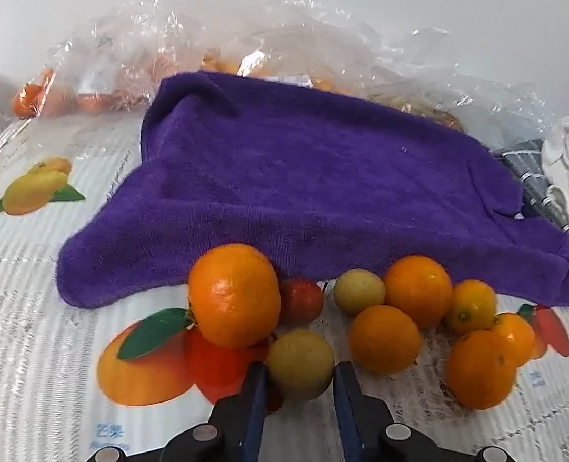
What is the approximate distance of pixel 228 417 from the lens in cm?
7.6

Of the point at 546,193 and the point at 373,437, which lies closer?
the point at 373,437

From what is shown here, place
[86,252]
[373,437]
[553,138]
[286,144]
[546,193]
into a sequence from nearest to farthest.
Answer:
[373,437]
[86,252]
[286,144]
[546,193]
[553,138]

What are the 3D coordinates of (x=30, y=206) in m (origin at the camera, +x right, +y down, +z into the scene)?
(-0.172, -0.026, 0.170)

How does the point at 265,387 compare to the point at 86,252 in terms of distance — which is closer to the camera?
the point at 265,387

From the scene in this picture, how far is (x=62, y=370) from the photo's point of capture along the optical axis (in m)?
0.106

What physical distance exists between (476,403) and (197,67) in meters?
0.347

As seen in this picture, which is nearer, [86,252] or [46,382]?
[46,382]

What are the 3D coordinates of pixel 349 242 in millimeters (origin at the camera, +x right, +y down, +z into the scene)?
(31, 5, 155)

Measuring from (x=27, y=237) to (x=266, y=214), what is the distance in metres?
0.149

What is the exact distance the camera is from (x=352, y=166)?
26.3cm

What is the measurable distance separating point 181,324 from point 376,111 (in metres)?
0.287

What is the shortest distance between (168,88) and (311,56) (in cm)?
18.3

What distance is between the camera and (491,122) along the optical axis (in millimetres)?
364

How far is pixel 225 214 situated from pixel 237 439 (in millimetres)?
95

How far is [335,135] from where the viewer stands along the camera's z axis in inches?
11.96

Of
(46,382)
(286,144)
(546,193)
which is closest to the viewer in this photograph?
(46,382)

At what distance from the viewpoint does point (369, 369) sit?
12.8 centimetres

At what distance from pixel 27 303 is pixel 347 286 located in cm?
16.4

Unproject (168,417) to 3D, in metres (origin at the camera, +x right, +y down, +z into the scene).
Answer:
(-0.046, 0.070, 0.104)

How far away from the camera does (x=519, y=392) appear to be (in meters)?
0.139

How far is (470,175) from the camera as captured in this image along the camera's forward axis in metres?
0.324

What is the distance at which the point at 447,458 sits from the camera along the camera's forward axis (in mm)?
57
